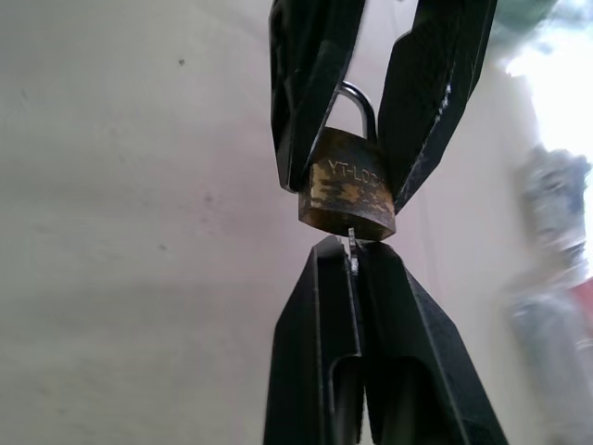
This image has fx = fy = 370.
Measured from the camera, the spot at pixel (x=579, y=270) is 33 cm away.
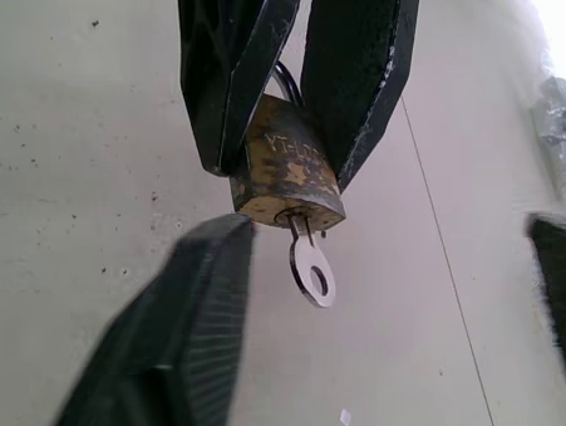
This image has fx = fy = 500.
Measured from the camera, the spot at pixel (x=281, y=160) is 10 cm away.
